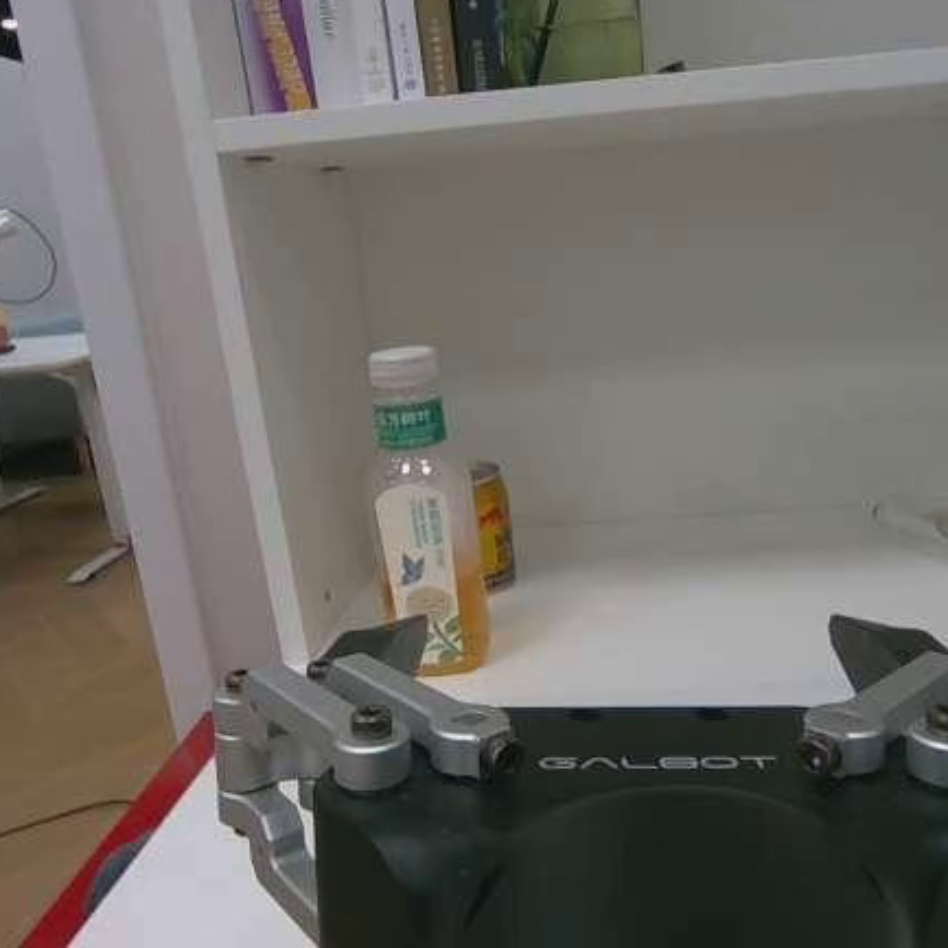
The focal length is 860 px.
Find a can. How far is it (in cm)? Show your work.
Position in the image: (502, 544)
Endpoints: (487, 463), (502, 587)
Size in pixels = √((502 − 487)² + (587 − 463)²) = 125 px
Physical size ≈ 9.6 cm
Depth = focal length × physical size ÷ size in pixels = 860 × 9.6 ÷ 125 = 66.0 cm
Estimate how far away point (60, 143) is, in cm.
72.2
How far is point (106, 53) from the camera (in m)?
0.706
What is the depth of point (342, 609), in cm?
64.1
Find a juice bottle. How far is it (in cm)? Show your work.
Position in the image: (419, 482)
Endpoints: (403, 349), (442, 673)
Size in pixels = √((442 − 403)² + (673 − 349)²) = 326 px
Physical size ≈ 20.2 cm
Depth = focal length × physical size ÷ size in pixels = 860 × 20.2 ÷ 326 = 53.3 cm
